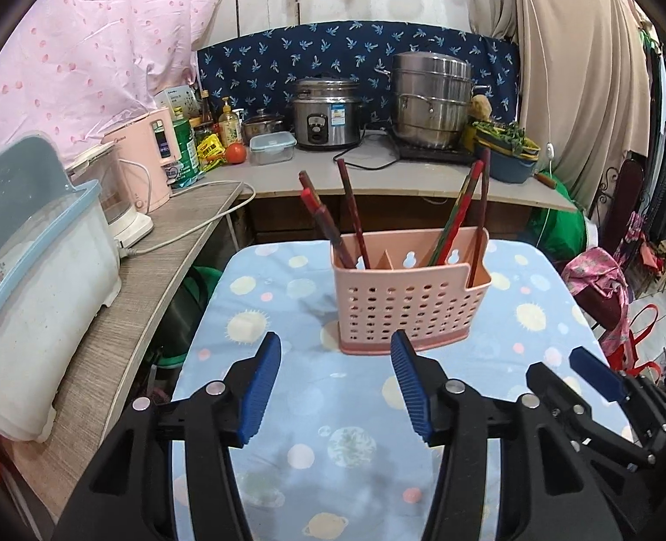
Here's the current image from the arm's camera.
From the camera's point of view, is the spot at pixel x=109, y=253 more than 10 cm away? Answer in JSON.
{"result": true}
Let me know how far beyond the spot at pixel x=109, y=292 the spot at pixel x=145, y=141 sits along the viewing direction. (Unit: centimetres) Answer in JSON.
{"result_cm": 15.1}
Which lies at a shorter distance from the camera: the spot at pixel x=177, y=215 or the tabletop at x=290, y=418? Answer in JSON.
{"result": "tabletop at x=290, y=418"}
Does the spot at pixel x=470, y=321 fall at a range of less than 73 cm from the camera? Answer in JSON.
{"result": true}
